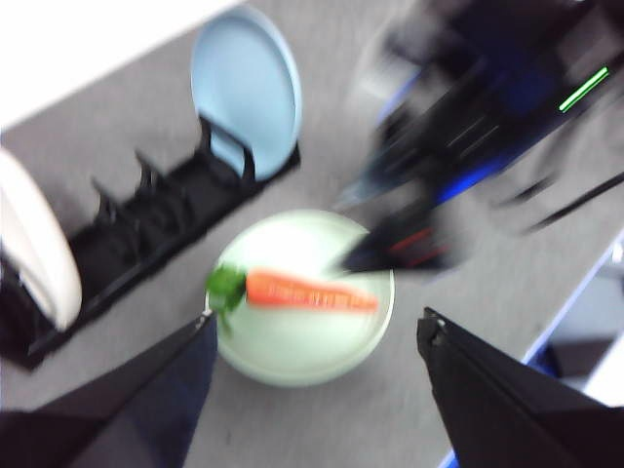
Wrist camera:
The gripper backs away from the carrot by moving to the right.
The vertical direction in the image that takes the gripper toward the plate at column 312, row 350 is down.
